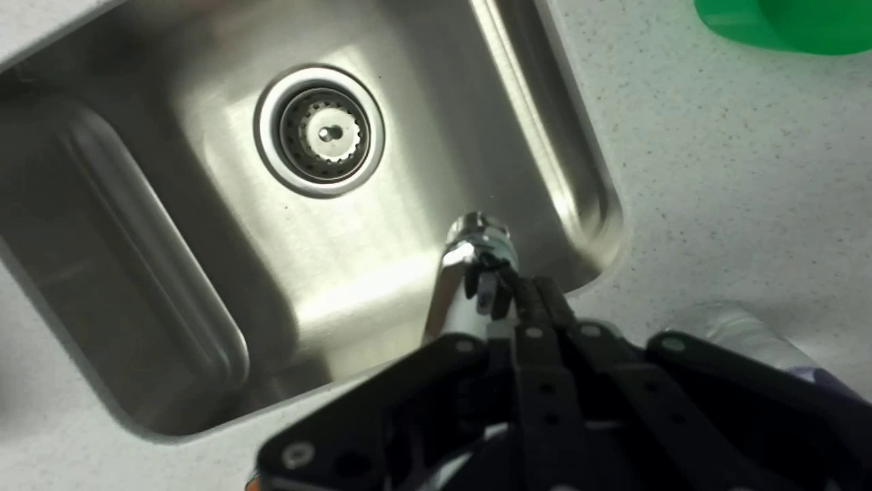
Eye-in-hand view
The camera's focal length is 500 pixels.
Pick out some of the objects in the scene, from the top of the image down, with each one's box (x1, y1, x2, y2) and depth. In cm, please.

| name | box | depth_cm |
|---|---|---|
| stainless steel sink | [0, 0, 623, 435] | 47.4 |
| metal sink strainer | [255, 67, 384, 197] | 46.4 |
| clear plastic bottle | [664, 301, 858, 397] | 29.0 |

